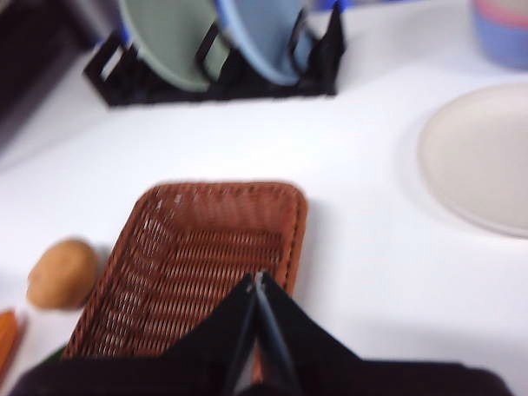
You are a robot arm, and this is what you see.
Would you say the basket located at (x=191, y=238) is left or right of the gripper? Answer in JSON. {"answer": "left"}
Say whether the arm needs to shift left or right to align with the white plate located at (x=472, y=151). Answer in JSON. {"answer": "right"}
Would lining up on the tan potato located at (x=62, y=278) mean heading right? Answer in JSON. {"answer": false}
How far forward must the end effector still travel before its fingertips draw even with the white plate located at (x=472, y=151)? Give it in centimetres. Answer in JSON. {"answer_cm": 31.8}
